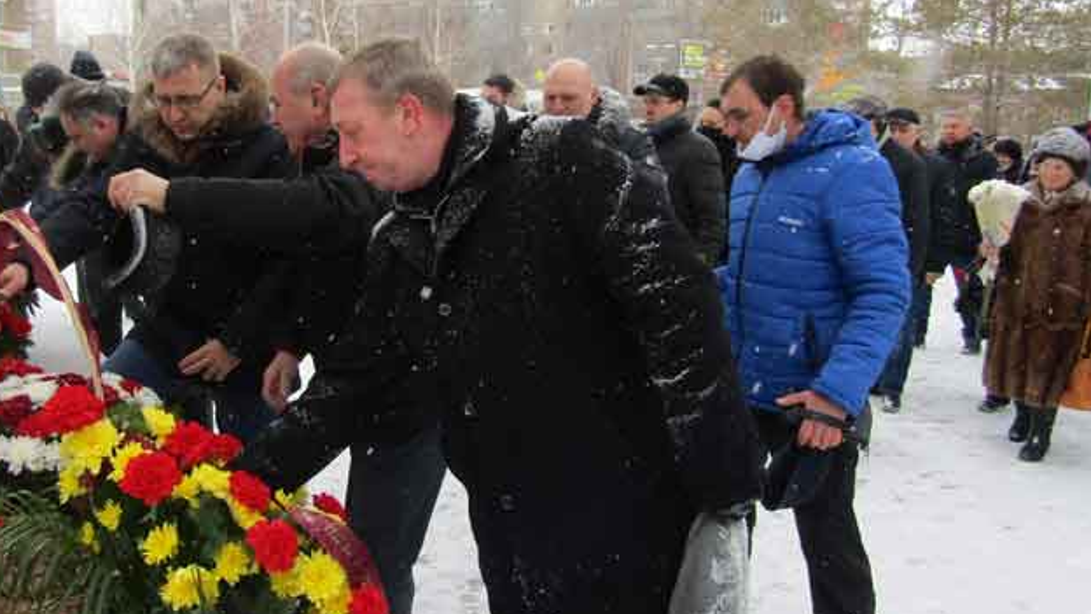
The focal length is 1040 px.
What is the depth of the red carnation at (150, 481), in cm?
211.3
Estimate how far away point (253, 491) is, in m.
2.160
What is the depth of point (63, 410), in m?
2.326
